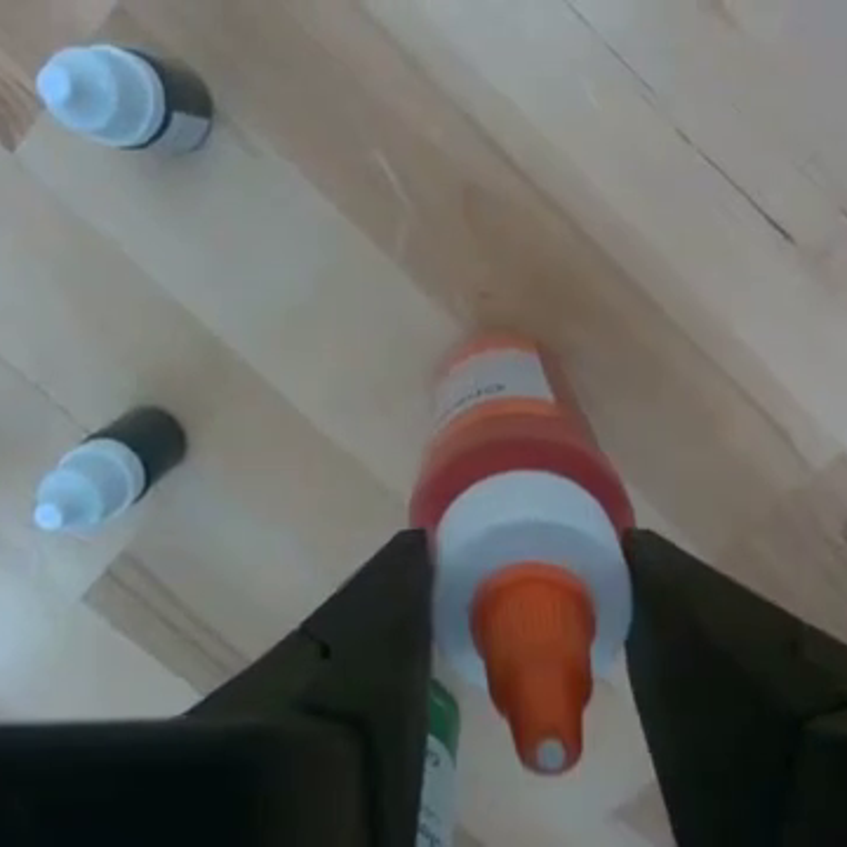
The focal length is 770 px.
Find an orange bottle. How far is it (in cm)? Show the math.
Pixel: (521, 497)
Opposite edges: (436, 554), (619, 554)
Size in pixels = 619 - 436 = 183 px
True size ≈ 2.3 cm
Distance = focal length * true size / size in pixels = 770 * 2.3 / 183 = 9.7 cm
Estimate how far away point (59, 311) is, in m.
0.19
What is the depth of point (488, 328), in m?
0.18
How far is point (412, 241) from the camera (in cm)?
17.7
